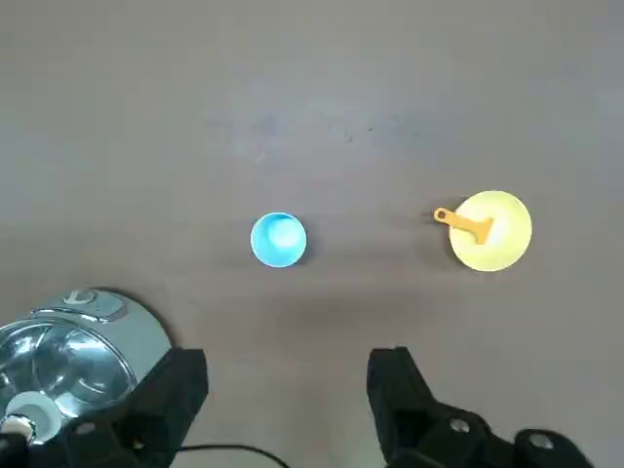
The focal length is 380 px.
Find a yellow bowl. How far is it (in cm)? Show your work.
Location: (506, 239)
Edge pixels: (490, 191), (490, 271)
Size in pixels = 271 - 191 = 80 px
Physical size ≈ 11.9 cm
Distance = focal length · physical size / size in pixels = 380 · 11.9 / 80 = 56.5 cm
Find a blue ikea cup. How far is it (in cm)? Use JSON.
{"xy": [280, 239], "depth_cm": 59.6}
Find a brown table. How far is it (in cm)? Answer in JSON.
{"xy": [322, 79], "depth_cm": 56.3}
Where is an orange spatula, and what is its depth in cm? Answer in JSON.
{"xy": [465, 222], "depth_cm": 55.8}
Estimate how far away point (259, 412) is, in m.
0.65
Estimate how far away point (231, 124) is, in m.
0.58
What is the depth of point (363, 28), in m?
0.55
